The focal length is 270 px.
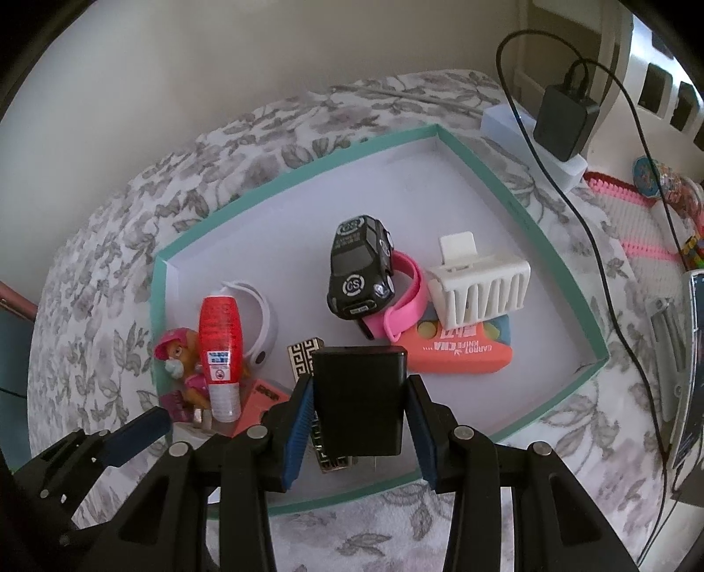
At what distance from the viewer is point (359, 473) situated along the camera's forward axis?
0.141m

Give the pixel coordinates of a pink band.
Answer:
[406, 299]

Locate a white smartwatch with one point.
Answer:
(259,316)

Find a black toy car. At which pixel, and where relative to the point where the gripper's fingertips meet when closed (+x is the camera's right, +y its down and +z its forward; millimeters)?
[360, 263], offset (1, -59, 1)

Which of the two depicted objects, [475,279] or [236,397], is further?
[236,397]

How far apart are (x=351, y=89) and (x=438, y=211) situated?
0.874 ft

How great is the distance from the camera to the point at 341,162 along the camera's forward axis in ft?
0.662

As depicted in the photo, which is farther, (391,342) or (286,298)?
(286,298)

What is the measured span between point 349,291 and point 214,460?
0.091 meters

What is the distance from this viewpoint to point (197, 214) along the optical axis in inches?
9.72

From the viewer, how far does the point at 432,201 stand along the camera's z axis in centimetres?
19.4

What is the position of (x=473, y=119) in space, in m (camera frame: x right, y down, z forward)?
(0.131, -0.215, 0.229)

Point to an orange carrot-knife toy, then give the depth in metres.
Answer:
(461,352), 0.134 metres

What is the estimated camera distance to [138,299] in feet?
0.762

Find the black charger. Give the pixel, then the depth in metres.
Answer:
(358, 398), 0.103 metres

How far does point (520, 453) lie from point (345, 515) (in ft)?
0.400

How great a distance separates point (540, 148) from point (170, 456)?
31.1cm

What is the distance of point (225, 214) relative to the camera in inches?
7.99

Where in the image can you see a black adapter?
(564,120)

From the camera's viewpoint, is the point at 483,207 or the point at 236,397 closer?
the point at 236,397

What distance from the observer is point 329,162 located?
19.8cm

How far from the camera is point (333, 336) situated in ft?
0.567

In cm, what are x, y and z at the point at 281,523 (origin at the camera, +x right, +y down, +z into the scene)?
(-5.1, 14.5, 13.6)
